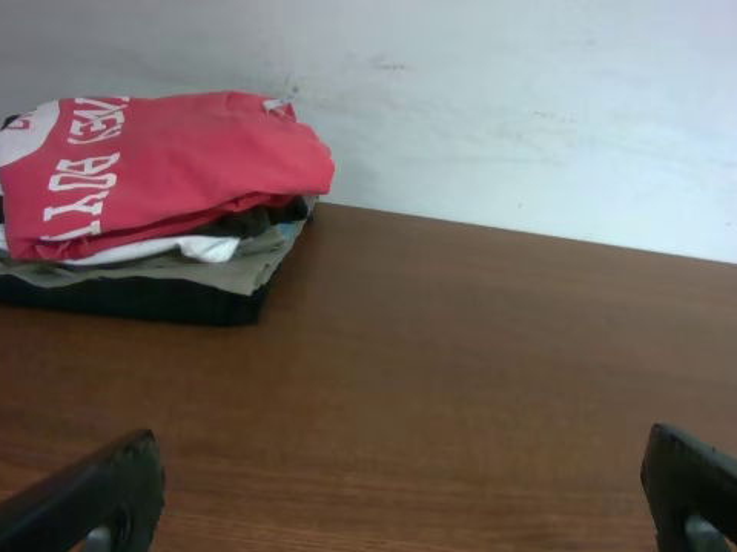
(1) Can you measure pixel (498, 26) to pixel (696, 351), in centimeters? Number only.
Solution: 37.9
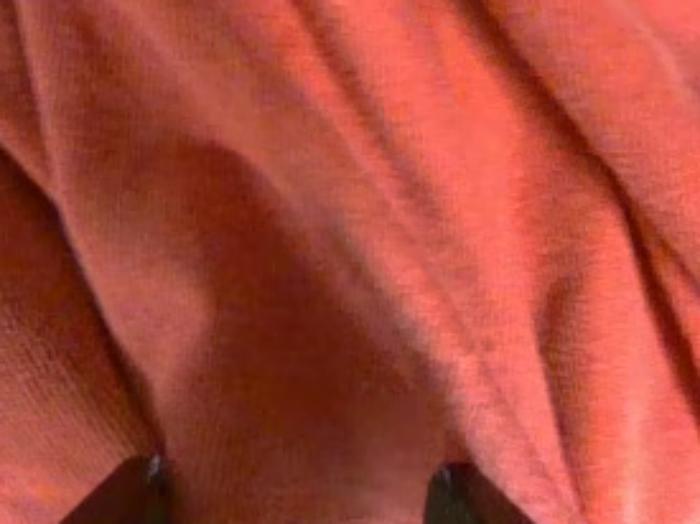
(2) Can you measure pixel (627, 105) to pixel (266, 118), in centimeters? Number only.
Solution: 4.5
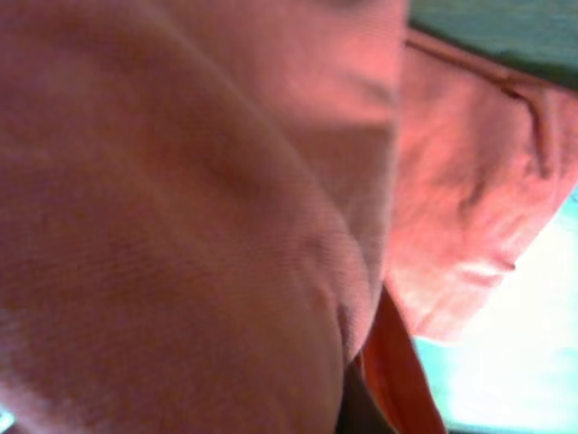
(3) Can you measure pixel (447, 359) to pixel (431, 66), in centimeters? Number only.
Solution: 23.7
